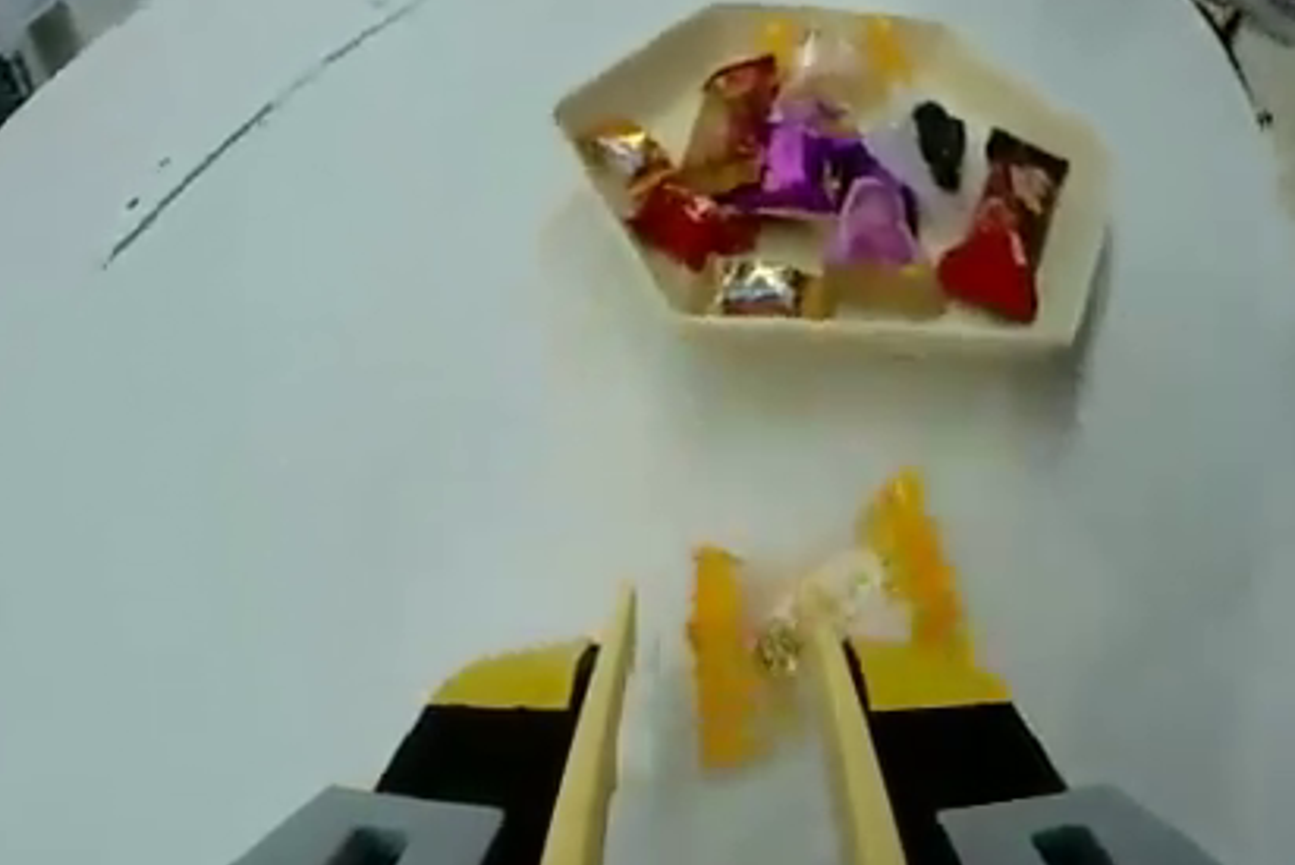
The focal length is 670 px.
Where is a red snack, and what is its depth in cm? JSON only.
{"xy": [677, 221], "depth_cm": 21.6}
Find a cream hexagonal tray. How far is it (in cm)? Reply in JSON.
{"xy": [649, 89], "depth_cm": 26.8}
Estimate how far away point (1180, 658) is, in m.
0.147
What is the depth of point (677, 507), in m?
0.181
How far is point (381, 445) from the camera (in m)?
0.191
